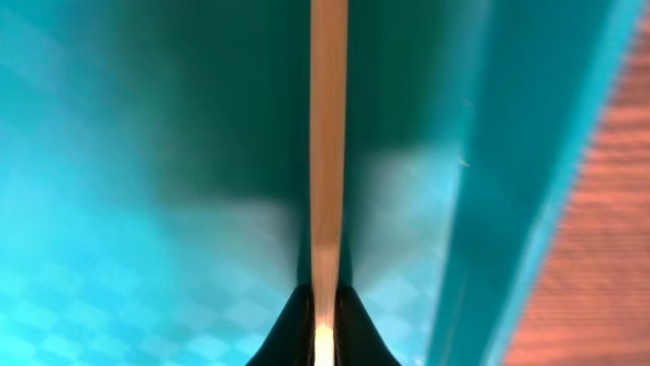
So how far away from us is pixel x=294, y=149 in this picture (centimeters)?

7.7 centimeters

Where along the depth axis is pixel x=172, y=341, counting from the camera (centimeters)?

11.5 centimeters

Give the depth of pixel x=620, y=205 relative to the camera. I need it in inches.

3.3 inches

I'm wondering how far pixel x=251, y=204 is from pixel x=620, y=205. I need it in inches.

3.7 inches

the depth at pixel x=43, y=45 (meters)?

0.066 meters

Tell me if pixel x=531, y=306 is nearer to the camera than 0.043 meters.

no

